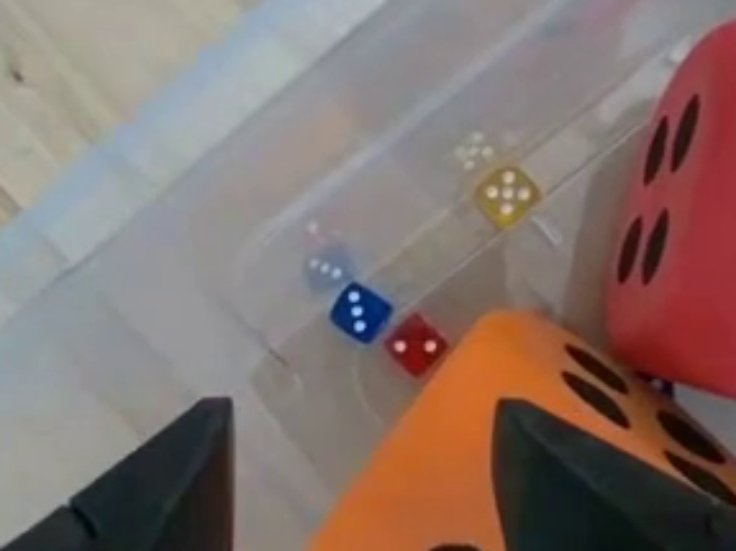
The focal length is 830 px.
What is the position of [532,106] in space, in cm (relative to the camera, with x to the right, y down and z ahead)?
(4.7, -4.9, 24.7)

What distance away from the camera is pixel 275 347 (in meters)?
0.254

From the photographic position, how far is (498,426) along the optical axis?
10.8cm

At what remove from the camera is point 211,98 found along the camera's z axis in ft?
0.350

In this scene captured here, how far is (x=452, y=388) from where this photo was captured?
0.531 ft

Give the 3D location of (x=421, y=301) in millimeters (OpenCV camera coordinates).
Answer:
(15, 8, 250)

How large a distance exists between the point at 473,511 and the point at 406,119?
129 mm

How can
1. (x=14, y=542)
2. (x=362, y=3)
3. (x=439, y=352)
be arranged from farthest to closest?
(x=439, y=352)
(x=362, y=3)
(x=14, y=542)

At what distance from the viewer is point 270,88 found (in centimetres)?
10.6

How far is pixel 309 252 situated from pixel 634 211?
0.093 metres

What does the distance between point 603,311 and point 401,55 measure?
0.095 metres

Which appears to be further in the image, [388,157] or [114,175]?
[388,157]

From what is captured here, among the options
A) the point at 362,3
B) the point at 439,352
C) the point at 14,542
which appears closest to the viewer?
the point at 14,542

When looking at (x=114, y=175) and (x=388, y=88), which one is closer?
(x=114, y=175)

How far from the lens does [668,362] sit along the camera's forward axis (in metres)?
0.179

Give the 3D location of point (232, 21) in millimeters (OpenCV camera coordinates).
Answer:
(-42, -78, 255)

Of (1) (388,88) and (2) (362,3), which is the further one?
(1) (388,88)

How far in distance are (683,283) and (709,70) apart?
47mm

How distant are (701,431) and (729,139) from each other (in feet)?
0.250

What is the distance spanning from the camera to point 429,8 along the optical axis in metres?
0.249

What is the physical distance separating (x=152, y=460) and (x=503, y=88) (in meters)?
0.190

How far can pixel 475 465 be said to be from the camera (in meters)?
0.159

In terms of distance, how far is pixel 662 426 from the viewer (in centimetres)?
18.8
